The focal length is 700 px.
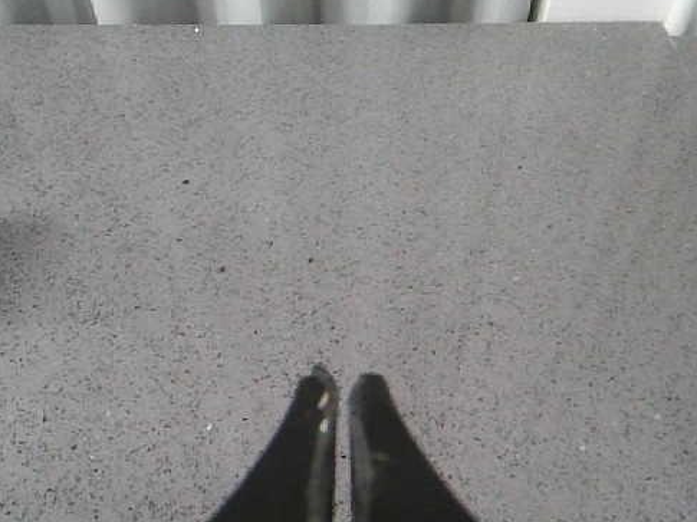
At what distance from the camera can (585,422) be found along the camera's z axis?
1.317 ft

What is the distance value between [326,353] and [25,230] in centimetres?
23.7

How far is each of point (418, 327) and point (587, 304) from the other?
10.9 centimetres

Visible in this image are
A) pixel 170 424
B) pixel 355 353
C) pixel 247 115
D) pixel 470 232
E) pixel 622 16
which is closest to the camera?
pixel 170 424

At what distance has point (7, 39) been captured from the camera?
25.34 inches

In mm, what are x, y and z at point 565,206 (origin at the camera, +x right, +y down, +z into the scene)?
(155, -39, 505)

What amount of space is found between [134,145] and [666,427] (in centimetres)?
41.9

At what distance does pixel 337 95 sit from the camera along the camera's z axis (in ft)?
1.933

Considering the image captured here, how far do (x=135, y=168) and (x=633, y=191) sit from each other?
0.370 meters

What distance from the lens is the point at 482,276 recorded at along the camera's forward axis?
1.528 ft

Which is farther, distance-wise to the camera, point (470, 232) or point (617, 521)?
point (470, 232)

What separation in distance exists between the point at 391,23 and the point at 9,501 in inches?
20.26

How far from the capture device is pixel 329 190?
51.8cm

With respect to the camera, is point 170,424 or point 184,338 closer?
point 170,424

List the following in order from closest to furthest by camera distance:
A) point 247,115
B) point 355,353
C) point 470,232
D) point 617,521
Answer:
point 617,521
point 355,353
point 470,232
point 247,115

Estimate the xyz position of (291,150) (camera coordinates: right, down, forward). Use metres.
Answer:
(-0.045, -0.087, 0.546)

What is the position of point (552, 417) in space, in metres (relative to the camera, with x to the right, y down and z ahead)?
(0.114, 0.088, 0.403)

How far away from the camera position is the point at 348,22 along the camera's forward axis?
2.256 feet

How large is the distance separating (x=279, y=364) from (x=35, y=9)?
49.0cm

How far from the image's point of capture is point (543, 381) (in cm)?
41.7

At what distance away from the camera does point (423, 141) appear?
1.807 ft

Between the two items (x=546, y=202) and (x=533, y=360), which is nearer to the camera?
(x=533, y=360)

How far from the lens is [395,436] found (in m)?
0.093
